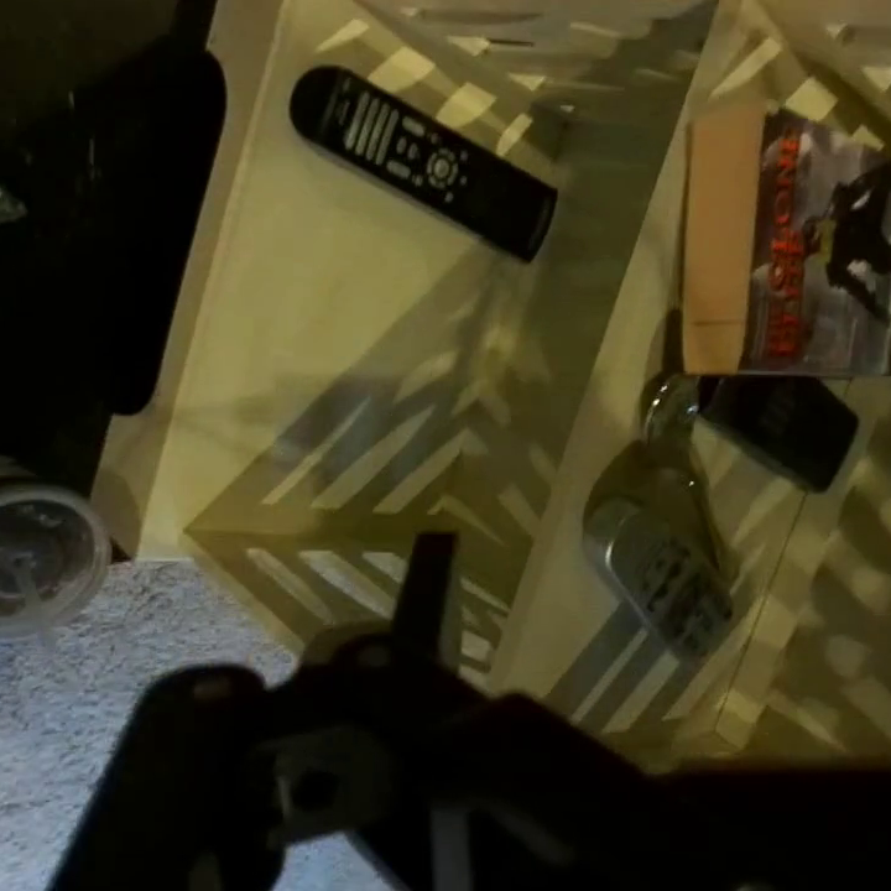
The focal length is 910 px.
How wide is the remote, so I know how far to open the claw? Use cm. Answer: 5.3
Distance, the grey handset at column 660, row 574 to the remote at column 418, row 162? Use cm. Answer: 34.7
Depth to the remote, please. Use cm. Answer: 62.2
